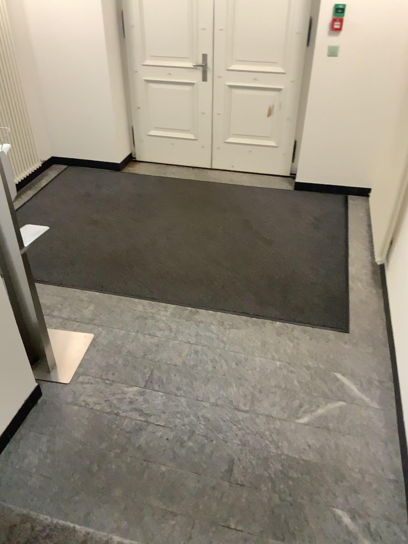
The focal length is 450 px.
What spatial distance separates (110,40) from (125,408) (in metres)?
3.42

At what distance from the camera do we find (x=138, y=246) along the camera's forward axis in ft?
12.3

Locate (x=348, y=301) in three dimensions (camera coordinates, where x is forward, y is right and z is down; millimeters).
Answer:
(3174, 1018, 249)

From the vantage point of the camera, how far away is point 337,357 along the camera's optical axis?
9.04 feet

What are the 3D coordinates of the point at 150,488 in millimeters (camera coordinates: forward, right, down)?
(2086, -240, 1024)

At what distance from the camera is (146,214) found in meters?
4.20

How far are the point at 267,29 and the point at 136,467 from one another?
3.73 m

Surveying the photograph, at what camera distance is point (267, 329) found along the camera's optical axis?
2969 mm

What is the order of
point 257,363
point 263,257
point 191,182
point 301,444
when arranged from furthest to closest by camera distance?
point 191,182 → point 263,257 → point 257,363 → point 301,444

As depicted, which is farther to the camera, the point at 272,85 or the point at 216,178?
the point at 216,178

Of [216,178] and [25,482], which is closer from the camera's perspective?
[25,482]

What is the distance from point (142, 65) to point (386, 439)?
3.95m

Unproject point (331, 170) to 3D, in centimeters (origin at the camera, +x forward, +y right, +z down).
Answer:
(436, 124, -93)

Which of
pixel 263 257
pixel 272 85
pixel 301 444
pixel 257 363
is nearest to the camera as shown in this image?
pixel 301 444

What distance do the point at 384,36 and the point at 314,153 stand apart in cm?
110

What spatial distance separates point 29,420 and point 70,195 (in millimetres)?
2602

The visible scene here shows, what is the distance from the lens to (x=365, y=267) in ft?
11.5

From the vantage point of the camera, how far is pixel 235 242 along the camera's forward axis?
383 cm

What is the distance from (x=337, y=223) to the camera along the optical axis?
4.11m

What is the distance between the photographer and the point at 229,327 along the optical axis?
299 cm

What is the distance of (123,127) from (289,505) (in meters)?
3.90

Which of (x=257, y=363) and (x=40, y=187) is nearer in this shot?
(x=257, y=363)

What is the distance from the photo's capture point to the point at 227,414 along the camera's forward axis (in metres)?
2.42
